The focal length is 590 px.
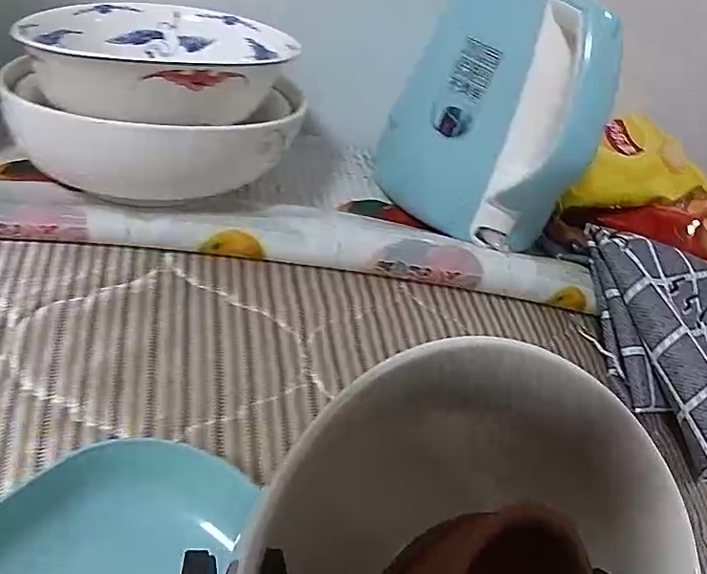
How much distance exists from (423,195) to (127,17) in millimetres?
253

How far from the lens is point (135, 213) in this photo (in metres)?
0.318

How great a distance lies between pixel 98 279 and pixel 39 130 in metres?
0.089

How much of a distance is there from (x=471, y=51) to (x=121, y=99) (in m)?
0.228

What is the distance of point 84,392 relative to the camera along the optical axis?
243 mm

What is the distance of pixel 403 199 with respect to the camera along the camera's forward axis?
1.437ft

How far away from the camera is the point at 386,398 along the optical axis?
0.389ft

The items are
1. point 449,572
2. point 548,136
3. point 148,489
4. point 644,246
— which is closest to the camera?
point 449,572

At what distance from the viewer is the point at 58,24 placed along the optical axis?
0.345 meters

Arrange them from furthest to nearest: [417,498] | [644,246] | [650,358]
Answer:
[644,246] > [650,358] > [417,498]

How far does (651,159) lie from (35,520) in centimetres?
54.7

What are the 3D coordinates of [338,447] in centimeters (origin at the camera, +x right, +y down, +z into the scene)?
(-0.3, 3.1, 11.3)

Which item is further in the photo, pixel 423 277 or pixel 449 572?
pixel 423 277

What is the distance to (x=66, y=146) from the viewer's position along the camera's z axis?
0.277m

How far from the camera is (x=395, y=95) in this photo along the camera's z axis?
20.09 inches

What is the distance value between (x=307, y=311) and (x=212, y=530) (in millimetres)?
157

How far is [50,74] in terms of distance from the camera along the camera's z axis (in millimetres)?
281

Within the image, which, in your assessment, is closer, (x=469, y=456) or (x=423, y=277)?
(x=469, y=456)

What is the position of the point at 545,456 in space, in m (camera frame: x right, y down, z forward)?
(0.051, 0.040, 0.141)

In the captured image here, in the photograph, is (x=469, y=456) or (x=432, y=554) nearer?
(x=432, y=554)

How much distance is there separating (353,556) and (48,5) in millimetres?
447

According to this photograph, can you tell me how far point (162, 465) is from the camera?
19.5 centimetres

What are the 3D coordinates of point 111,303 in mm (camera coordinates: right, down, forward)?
(-124, 6, 286)
